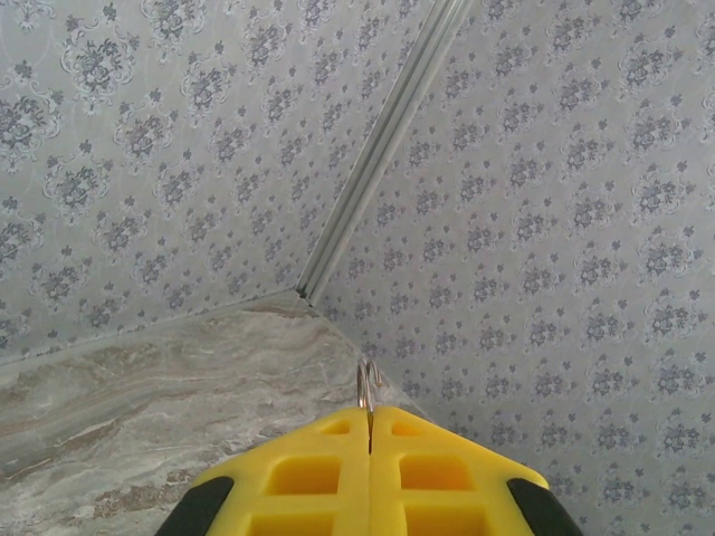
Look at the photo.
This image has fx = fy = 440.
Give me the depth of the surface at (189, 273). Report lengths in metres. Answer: 0.67 metres
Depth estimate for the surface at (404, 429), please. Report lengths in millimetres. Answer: 81 millimetres
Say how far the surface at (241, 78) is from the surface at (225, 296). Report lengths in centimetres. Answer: 39 centimetres
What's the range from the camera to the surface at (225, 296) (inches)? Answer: 30 inches
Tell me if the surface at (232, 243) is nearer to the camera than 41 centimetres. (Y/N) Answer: N
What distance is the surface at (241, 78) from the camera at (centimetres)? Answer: 52 centimetres
